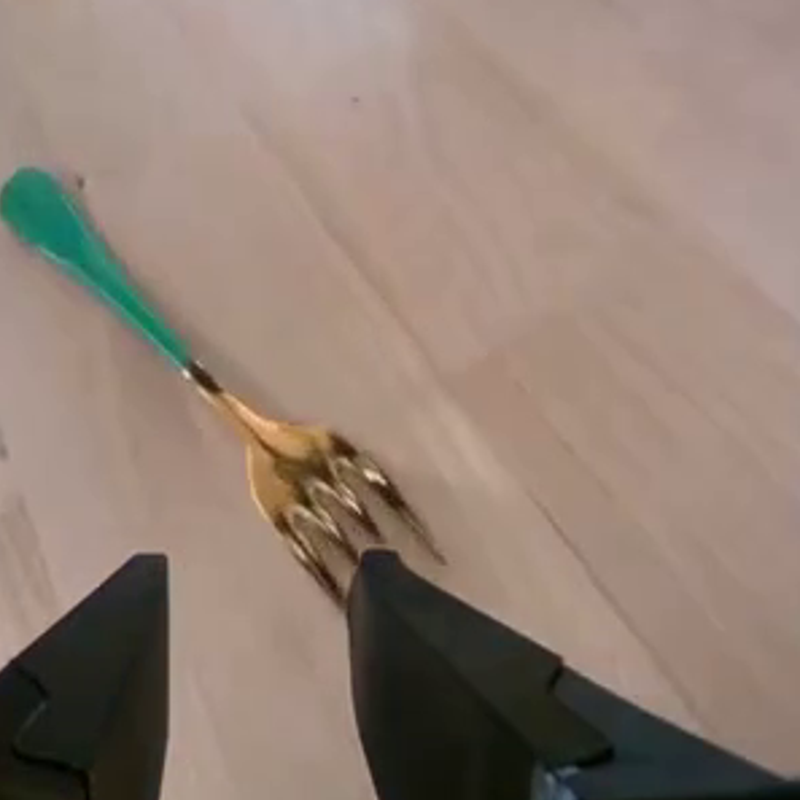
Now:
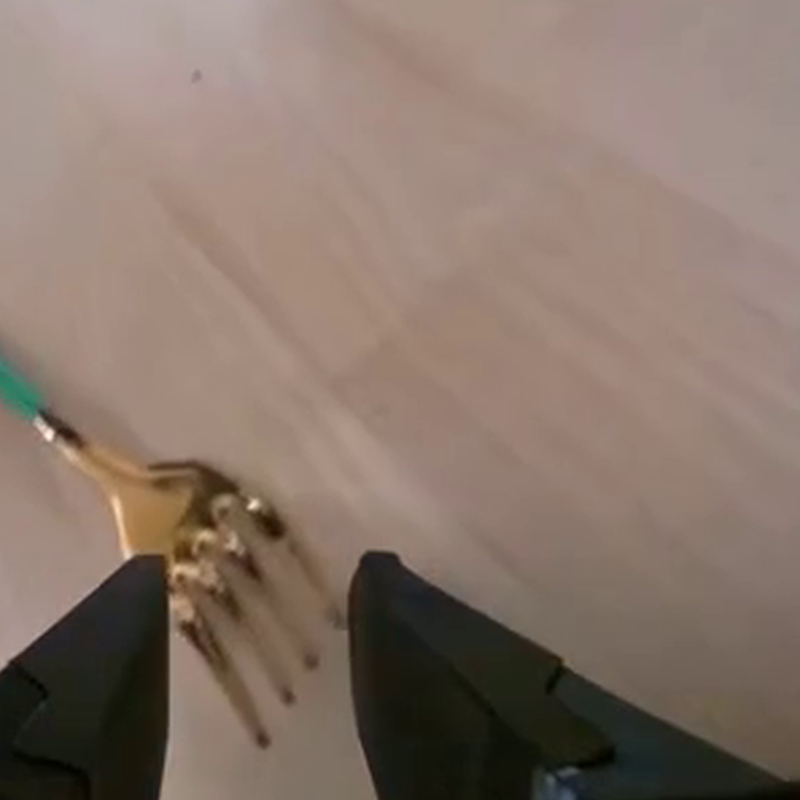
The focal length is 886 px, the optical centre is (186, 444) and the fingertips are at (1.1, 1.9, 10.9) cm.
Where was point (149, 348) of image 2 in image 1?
[288, 326]
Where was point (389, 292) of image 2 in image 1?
[499, 312]
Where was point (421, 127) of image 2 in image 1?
[544, 179]
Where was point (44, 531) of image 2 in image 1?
[182, 464]
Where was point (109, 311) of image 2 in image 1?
[254, 288]
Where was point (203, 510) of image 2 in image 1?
[323, 466]
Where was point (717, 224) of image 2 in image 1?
[773, 306]
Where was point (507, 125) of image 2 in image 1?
[616, 190]
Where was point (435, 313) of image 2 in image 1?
[536, 337]
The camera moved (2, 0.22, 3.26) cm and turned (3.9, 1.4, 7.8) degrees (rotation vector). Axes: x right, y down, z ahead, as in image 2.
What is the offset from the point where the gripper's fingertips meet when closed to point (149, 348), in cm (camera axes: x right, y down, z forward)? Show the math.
Same point in image 1: (288, 326)
Lens distortion: small
Corrected for the turn = (288, 326) rotated by (-3.9, -1.4, -7.8) degrees = (253, 376)
Parallax in x = 253 - 149 = 104 px
Pixels from centre = 253 - 186 = 67 px
Depth = (focal length * move right - pixels from centre * move ahead) / parallax = (886 * 2 - 67 * 3.26) / 104 = (1772 - 218.42) / 104 = 1553.58 / 104 = 14.9 cm
Right of the camera = (x - centre x) * depth / focal length = (149 - 186) * 14.9 / 886 = -0.6 cm
Down from the camera = (y - centre y) * depth / focal length = (348 - 444) * 14.9 / 886 = -1.6 cm
From the fingertips = (right, down, depth) - fingertips = (-0.6, -1.6, 14.9) - (1.1, 1.9, 10.9) = (-1.7, -3.5, 4.0) cm
Would closing now pinch that exact spot? no
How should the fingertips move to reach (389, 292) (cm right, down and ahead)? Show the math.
Same point in image 1: (499, 312)
Lens distortion: small
Corrected for the turn = (499, 312) rotated by (-3.9, -1.4, -7.8) degrees = (456, 335)
Parallax in x = 456 - 389 = 67 px
Pixels from centre = 456 - 186 = 270 px
Depth = (focal length * move right - pixels from centre * move ahead) / parallax = (886 * 2 - 270 * 3.26) / 67 = (1772 - 880.2) / 67 = 891.8 / 67 = 13.3 cm
Right of the camera = (x - centre x) * depth / focal length = (389 - 186) * 13.3 / 886 = 3.0 cm
Down from the camera = (y - centre y) * depth / focal length = (292 - 444) * 13.3 / 886 = -2.3 cm
From the fingertips = (right, down, depth) - fingertips = (3.0, -2.3, 13.3) - (1.1, 1.9, 10.9) = (1.9, -4.2, 2.4) cm
Would closing now pinch that exact spot? no
